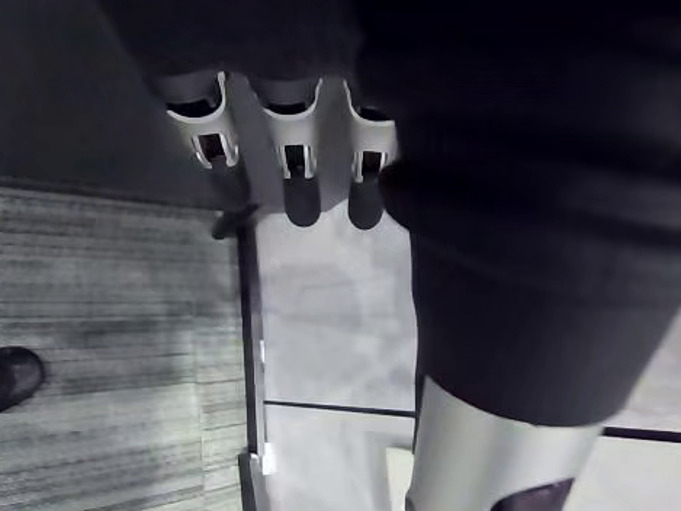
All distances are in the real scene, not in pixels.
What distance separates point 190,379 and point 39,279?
0.728 ft

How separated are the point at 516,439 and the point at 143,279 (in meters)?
0.65

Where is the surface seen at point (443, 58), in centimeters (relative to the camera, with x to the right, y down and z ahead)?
(1.3, -2.5, 5.6)

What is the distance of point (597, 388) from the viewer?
0.06 m

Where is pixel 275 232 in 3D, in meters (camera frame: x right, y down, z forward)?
(-0.091, -0.031, 0.636)

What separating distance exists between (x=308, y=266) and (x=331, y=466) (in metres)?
0.23

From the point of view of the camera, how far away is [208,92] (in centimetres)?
11.6

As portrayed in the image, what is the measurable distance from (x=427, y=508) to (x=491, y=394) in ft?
0.09

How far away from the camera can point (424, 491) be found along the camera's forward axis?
7.5cm

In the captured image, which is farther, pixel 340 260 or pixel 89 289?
pixel 89 289

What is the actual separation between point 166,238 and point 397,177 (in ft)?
2.12

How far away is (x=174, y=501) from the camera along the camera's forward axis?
0.60m

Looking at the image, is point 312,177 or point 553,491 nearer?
point 553,491

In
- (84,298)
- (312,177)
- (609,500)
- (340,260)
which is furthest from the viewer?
(84,298)

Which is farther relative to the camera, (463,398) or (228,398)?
(228,398)

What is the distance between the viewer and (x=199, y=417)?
632 mm

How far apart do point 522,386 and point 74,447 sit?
0.65 m

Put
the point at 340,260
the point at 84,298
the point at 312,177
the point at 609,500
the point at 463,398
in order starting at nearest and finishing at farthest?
the point at 463,398, the point at 312,177, the point at 609,500, the point at 340,260, the point at 84,298

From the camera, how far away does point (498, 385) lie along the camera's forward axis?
63 millimetres

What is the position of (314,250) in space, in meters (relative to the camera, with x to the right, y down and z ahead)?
(-0.031, -0.006, 0.530)

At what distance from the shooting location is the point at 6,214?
58.0 centimetres

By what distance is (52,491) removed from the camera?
0.54 m

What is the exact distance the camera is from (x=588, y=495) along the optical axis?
0.741ft
